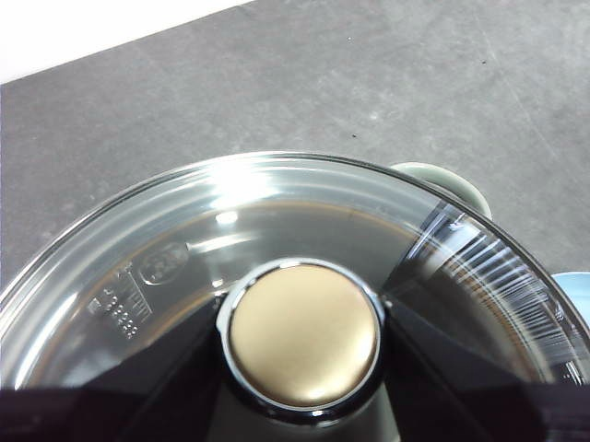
Would you say the spot at column 184, row 199 lies more than 20 centimetres from where the camera is?
Answer: No
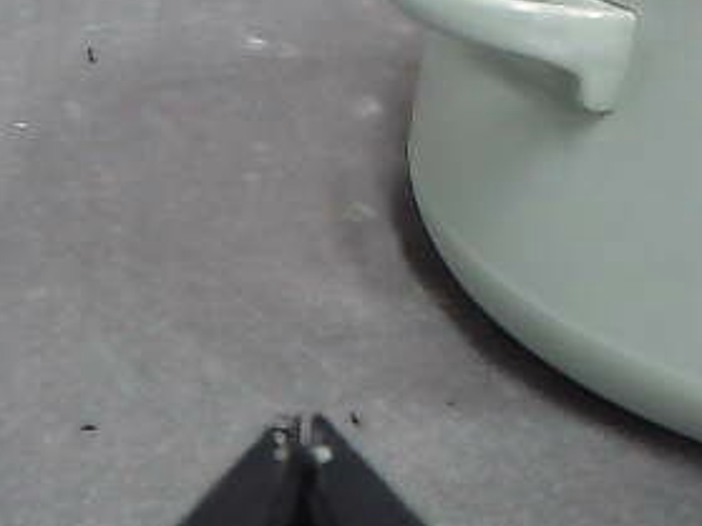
Would you say the spot at column 11, row 64 lies more than 90 centimetres from where the camera is?
Answer: No
